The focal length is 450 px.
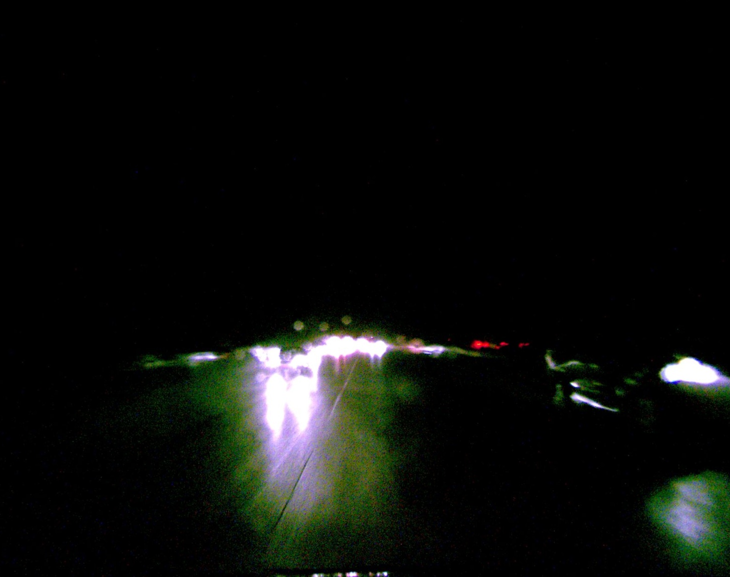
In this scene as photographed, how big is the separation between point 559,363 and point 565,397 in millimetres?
782

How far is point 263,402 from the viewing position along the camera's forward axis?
13.2m

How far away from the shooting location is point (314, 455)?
1123 millimetres

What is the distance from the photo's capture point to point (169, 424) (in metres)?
9.93

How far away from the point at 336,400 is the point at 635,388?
774 centimetres

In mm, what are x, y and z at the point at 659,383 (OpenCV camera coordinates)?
(5461, 1736, 8236)

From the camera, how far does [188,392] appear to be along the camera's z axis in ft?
54.0

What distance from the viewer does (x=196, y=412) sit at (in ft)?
39.0

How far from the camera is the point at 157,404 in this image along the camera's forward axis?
1354 centimetres

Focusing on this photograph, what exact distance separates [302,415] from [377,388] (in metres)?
6.23

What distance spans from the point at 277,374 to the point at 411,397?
13382 mm

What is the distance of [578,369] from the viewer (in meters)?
9.07

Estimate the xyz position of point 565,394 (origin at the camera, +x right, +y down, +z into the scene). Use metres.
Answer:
(4.20, 2.17, 9.31)

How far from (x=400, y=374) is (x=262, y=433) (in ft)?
48.1

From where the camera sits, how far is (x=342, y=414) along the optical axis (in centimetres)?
1032

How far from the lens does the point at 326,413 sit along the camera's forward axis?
10554 millimetres

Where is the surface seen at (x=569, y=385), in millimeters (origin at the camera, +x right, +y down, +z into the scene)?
(4156, 1924, 9041)
